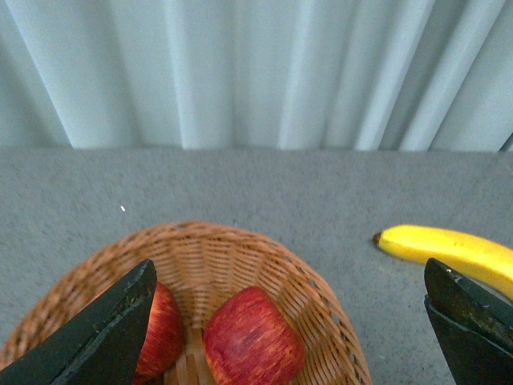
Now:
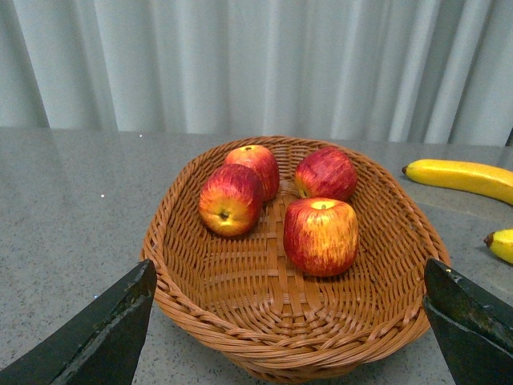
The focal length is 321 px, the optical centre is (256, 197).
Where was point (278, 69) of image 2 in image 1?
[192, 59]
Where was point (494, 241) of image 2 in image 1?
out of view
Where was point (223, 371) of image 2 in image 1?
out of view
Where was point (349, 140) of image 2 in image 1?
[303, 151]
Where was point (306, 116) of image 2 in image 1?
[244, 116]
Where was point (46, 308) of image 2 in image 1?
out of view
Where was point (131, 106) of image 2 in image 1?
out of view
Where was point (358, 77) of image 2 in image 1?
[317, 67]
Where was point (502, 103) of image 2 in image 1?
[507, 101]
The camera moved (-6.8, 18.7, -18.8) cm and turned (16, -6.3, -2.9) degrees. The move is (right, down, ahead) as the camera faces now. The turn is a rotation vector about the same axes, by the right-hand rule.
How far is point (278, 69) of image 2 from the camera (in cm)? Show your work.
In image 1: (192, 59)
Lens distortion: small
Corrected for the turn = (192, 59) rotated by (-16, 6.3, 2.9) degrees = (236, 155)
Shift in y = 155 - 69 = 86 px
Pixels from centre = 155 - 197 = -42 px
Depth = (focal length × move down - pixels from centre × move ahead) / shift = (321 × 18.7 - (-42) × (-18.8)) / 86 = (6002.7 - 789.6) / 86 = 5213.1 / 86 = 60.6 cm
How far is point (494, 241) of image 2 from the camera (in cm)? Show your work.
In image 1: out of view, so can't triangulate
Depth ≈ 32.3 cm
